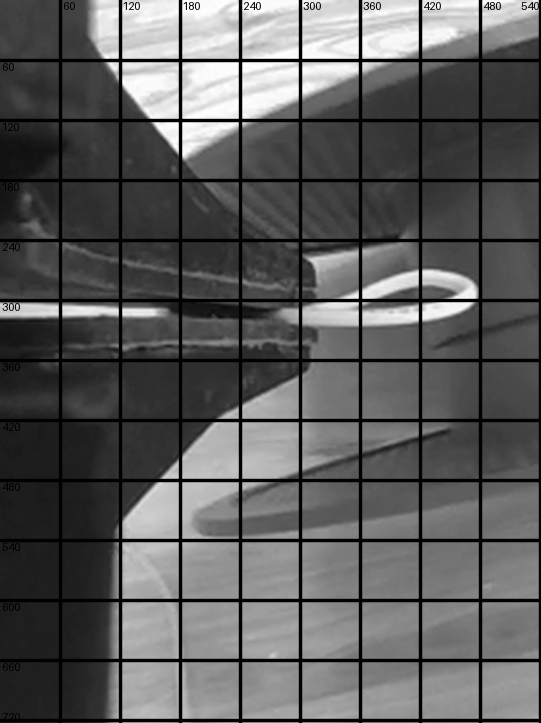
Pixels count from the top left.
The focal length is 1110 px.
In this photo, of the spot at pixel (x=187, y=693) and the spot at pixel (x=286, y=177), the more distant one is the spot at pixel (x=187, y=693).
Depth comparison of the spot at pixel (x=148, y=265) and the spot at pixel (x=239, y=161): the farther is the spot at pixel (x=239, y=161).
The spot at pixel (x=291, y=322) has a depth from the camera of thirteen centimetres.
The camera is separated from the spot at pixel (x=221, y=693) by thirty-five centimetres.
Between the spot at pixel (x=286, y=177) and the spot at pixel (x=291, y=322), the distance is eight centimetres.
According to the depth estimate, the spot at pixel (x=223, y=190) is twenty-one centimetres from the camera.
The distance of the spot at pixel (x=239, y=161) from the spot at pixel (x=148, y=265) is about eleven centimetres.
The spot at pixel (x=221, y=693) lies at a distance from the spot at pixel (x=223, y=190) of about nineteen centimetres.
